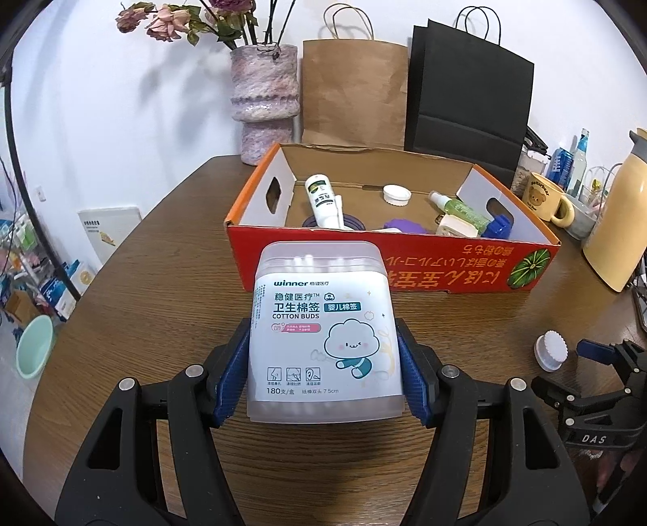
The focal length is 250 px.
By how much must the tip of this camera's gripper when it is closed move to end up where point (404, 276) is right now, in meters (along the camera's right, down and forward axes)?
(0.067, -0.018, 0.064)

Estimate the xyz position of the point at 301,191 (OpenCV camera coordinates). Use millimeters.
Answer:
(-29, -95, 355)

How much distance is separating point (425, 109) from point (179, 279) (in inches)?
17.65

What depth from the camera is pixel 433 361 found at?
3.11 inches

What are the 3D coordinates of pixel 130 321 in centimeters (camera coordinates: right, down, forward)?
(-17.4, 5.9, 17.3)

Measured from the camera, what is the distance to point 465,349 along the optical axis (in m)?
0.169

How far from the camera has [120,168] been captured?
0.547 meters

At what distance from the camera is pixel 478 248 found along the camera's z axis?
0.565ft

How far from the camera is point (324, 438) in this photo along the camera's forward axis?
0.121m

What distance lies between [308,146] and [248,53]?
0.674 feet

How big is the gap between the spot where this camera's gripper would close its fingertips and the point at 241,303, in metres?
0.098

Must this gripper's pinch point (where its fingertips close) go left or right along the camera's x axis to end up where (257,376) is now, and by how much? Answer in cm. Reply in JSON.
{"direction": "left", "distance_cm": 2.3}

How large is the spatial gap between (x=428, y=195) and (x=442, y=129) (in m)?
0.137

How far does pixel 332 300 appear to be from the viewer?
10.0 cm

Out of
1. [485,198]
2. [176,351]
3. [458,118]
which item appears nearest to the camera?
[176,351]

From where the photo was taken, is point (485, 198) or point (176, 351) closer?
point (176, 351)

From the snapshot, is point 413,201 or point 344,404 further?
point 413,201

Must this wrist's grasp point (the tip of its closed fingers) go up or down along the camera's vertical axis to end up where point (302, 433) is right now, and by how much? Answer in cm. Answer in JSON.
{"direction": "down", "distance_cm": 7.3}

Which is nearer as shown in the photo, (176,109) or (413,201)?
(413,201)

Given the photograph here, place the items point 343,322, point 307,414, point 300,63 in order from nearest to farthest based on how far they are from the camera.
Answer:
point 307,414, point 343,322, point 300,63

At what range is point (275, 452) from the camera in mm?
113

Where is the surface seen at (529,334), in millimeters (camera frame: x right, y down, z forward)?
(204, 76, 173)

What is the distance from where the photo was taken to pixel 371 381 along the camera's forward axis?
3.18 inches

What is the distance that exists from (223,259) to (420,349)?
8.33 inches

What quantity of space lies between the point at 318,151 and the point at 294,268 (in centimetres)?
28.1

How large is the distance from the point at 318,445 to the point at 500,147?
0.550 m

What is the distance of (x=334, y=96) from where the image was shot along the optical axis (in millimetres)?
399
